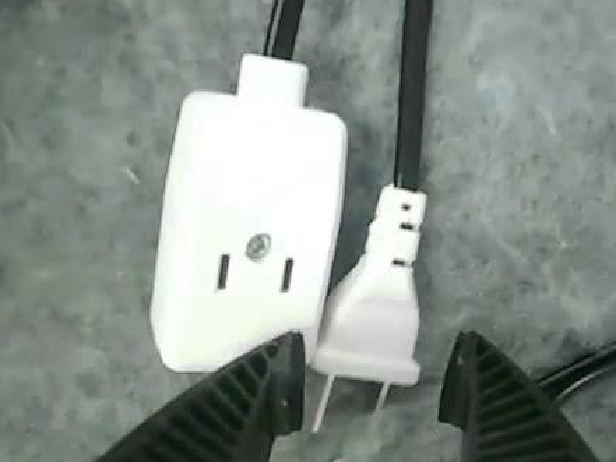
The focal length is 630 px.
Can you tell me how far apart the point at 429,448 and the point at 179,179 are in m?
0.081

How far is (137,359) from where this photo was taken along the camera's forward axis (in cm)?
13.3

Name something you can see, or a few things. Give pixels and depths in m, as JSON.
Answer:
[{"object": "white two-prong plug", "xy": [375, 313], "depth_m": 0.118}, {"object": "white outlet socket", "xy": [249, 231], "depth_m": 0.111}]

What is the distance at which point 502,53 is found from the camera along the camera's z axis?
0.126m

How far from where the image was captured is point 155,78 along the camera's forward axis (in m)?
0.124

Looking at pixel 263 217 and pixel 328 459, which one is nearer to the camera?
pixel 263 217

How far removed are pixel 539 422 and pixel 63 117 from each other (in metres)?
0.101

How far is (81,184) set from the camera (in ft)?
0.415

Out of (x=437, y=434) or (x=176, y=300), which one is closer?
(x=176, y=300)

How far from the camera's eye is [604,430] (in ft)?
0.465

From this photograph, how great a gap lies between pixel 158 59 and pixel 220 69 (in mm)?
12

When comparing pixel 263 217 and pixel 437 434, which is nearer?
pixel 263 217

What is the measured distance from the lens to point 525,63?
12.6 cm

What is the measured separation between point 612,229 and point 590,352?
0.028 meters

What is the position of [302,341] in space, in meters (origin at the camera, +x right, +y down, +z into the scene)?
(-0.001, 0.020, 0.114)

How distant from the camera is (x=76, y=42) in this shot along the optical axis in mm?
122

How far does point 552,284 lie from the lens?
0.134m

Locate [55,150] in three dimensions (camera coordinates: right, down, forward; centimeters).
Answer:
(-4.8, -1.5, 12.5)
